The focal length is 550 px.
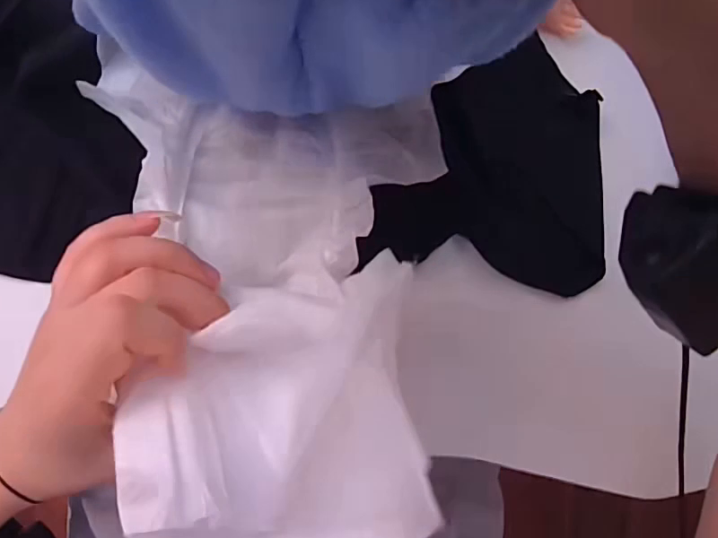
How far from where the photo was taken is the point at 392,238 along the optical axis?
300 millimetres

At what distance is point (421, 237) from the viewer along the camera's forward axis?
30.8 centimetres

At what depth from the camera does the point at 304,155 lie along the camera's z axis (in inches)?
11.79

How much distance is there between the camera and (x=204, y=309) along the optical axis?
199mm

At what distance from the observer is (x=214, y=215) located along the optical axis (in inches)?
10.60

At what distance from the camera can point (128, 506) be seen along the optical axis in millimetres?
153

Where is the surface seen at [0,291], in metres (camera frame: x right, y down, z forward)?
(-0.205, 0.009, 0.269)

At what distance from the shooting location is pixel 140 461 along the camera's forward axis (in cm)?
16.5

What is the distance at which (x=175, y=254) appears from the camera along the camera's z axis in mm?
204

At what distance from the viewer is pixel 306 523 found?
0.545ft
